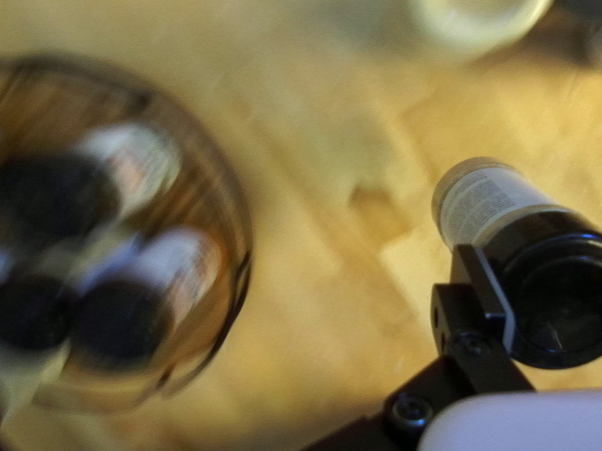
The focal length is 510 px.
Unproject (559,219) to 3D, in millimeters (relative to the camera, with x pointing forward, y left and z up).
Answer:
(145, -76, 2)

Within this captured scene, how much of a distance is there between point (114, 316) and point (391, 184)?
7.27 inches

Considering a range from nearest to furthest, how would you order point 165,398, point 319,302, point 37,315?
point 37,315 → point 319,302 → point 165,398

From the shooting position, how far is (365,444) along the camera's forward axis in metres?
0.096

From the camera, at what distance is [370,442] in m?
0.097

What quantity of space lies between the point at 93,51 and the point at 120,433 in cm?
31.5

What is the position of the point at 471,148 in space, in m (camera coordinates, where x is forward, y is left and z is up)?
(0.318, -0.109, 0.049)

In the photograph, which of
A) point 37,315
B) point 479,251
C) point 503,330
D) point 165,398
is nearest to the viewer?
point 503,330

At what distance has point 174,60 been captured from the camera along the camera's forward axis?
33.4cm

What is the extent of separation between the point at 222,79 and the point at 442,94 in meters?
0.138

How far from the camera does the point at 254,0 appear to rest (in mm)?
313

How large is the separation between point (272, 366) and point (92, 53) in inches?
9.97

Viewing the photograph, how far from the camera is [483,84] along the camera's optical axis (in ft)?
0.998

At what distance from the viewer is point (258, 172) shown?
350 millimetres

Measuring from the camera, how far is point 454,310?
0.128 m

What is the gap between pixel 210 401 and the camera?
427 mm

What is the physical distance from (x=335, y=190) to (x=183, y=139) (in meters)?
0.102

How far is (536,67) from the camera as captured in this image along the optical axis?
0.295m

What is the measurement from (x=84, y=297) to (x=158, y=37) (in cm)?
17.0

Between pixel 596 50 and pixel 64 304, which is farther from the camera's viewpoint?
pixel 596 50

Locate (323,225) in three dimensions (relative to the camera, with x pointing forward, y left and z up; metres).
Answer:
(0.355, -0.016, 0.000)

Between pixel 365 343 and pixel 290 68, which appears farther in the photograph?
pixel 365 343
